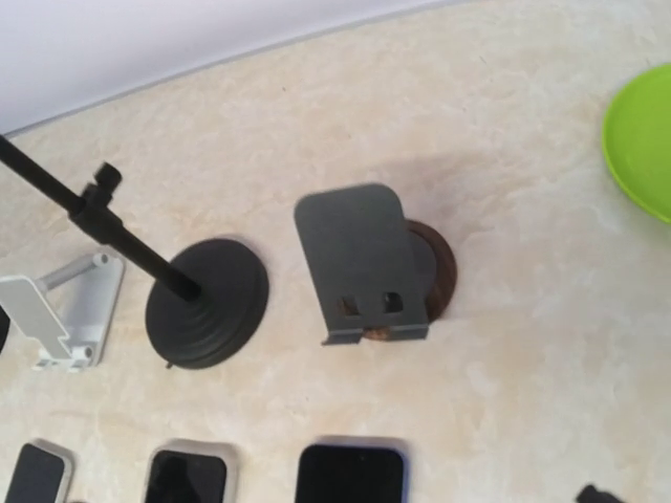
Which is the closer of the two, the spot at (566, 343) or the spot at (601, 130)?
the spot at (566, 343)

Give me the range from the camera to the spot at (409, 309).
0.324 meters

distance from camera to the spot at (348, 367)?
0.360 meters

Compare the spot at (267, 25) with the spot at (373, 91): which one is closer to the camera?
the spot at (373, 91)

